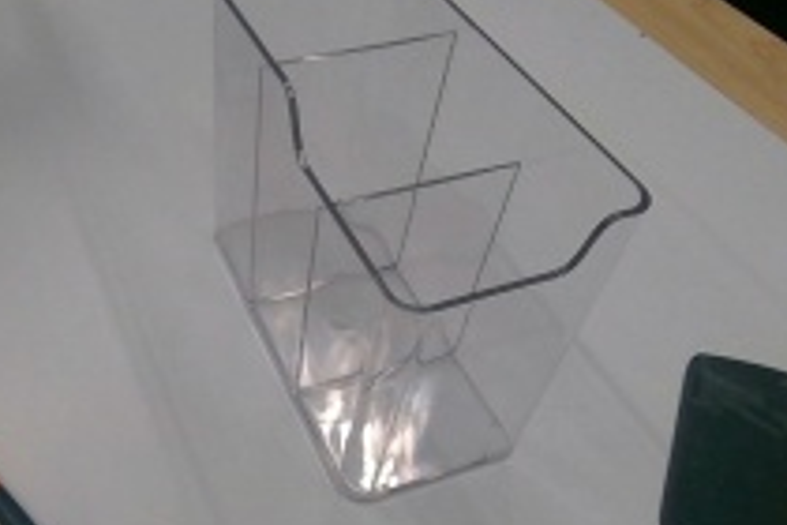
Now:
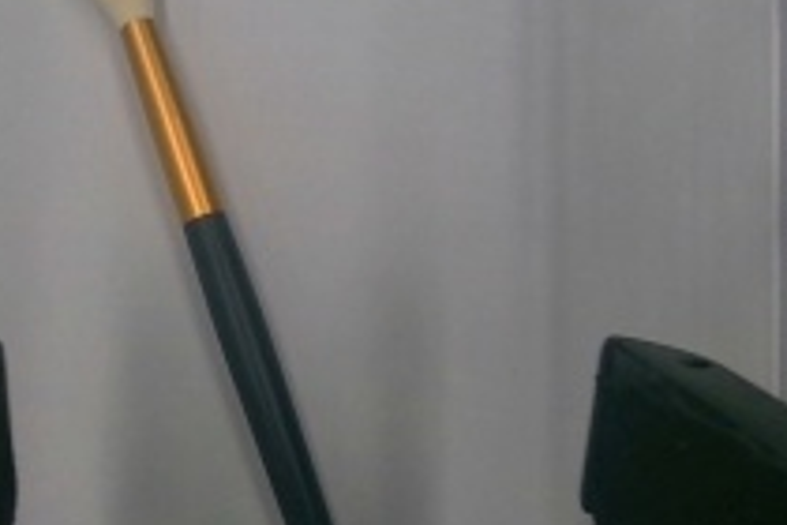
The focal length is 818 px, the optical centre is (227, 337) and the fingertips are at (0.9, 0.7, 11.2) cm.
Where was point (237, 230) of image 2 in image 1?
[19, 500]
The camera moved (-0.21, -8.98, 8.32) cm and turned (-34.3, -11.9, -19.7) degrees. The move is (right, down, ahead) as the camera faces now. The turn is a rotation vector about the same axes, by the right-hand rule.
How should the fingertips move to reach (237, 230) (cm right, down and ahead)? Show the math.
Match in image 1: (19, 500)
Lens distortion: small
Without the rotation = (19, 500) rotated by (34.3, 11.9, 19.7) degrees = (230, -56)
Shift in y = -56 - 230 = -286 px
Pixels from centre = -56 - 337 = -393 px
Depth = (focal length * move down - pixels from centre * move ahead) / shift = (818 * (-8.98) - (-393) * 8.32) / (-286) = (-7345.64 - (-3269.76)) / (-286) = -4075.88 / (-286) = 14.3 cm
Right of the camera = (x - centre x) * depth / focal length = (237 - 227) * 14.3 / 818 = 0.2 cm
Down from the camera = (y - centre y) * depth / focal length = (230 - 337) * 14.3 / 818 = -1.9 cm
From the fingertips = (right, down, depth) - fingertips = (0.2, -1.9, 14.3) - (0.9, 0.7, 11.2) = (-0.7, -2.6, 3.1) cm
Between the fingers? no
